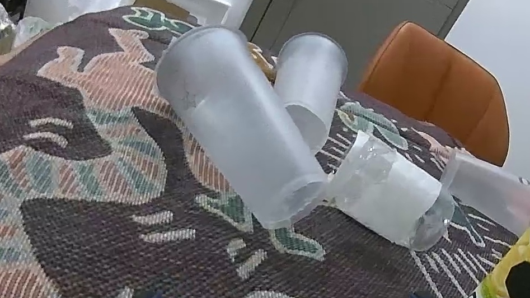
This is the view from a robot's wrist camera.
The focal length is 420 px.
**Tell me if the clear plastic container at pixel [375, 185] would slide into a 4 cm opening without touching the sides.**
no

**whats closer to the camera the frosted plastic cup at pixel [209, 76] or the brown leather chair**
the frosted plastic cup

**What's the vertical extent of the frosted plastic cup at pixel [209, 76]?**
7.8 cm

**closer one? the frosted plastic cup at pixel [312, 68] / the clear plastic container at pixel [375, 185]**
the clear plastic container

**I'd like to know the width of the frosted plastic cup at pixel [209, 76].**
6.5 cm

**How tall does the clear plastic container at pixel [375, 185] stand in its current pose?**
5.8 cm

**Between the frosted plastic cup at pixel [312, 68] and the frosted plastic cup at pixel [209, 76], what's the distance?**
15.6 cm

